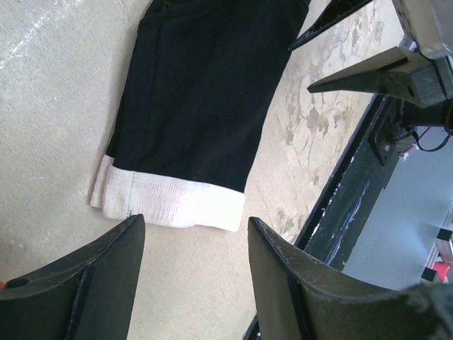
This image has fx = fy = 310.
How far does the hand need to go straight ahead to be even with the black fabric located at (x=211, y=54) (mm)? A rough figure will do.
147 mm

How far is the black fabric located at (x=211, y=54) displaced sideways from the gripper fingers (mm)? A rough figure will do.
8 mm right

